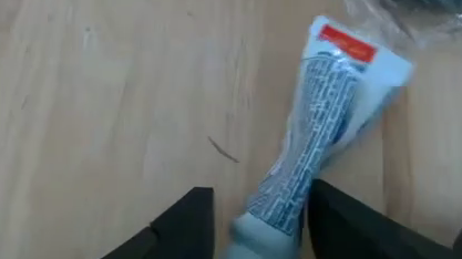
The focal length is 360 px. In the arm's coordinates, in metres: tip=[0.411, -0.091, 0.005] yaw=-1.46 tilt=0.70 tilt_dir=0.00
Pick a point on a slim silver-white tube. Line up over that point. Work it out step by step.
Slim silver-white tube: pixel (318, 148)
Where the gripper would land: (258, 193)
Gap right in the image ≈ 0.015 m
Gap up in the image ≈ 0.011 m
Image right, in the arm's axes = (cos(yaw), sin(yaw)) = (cos(-1.46), sin(-1.46)) = (0.111, -0.994)
Image up, in the arm's axes = (-sin(yaw), cos(yaw)) = (0.994, 0.111)
Move = gap right · image right + gap up · image up = 0.015 · (0.111, -0.994) + 0.011 · (0.994, 0.111) = (0.013, -0.014) m
New position = tip + move = (0.411, -0.091) + (0.013, -0.014) = (0.424, -0.105) m
Distance to move = √(0.013² + (-0.014)²) = 0.019 m
Lined up before the move (within 0.02 m)? 0.019 < 0.02, so yes
